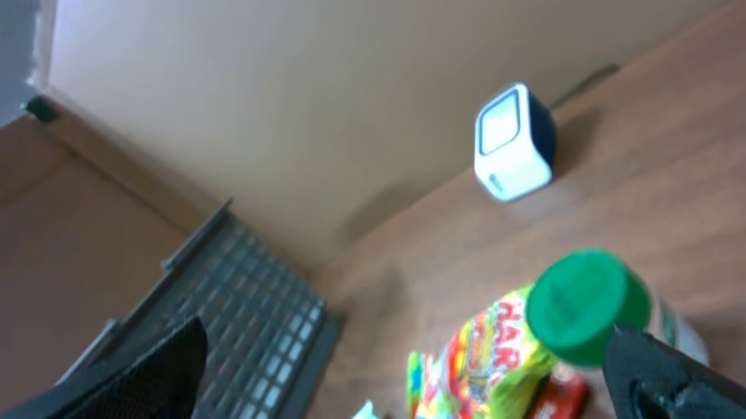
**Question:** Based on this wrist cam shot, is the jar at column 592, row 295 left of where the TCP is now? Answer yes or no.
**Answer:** no

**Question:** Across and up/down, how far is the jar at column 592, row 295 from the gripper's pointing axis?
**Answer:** 9.9cm to the right and 7.3cm down

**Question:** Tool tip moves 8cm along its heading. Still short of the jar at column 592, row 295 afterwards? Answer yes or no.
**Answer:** yes

